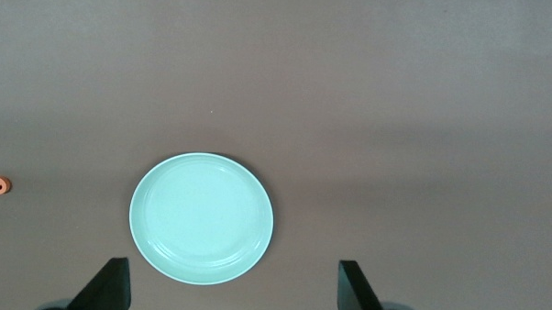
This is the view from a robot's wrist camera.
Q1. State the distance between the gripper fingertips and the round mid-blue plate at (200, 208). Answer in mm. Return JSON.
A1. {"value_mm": 353}

